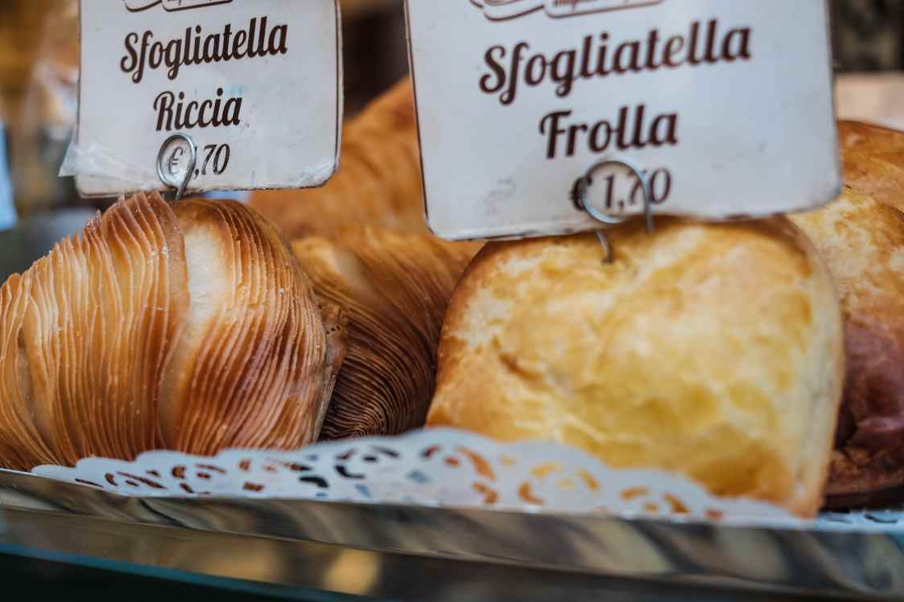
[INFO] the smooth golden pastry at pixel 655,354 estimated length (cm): 9.3
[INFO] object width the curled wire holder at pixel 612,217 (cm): 1.8
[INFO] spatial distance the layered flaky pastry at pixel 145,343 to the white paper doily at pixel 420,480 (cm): 8.1
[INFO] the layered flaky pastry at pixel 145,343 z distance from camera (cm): 36.2
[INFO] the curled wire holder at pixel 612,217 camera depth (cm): 35.0
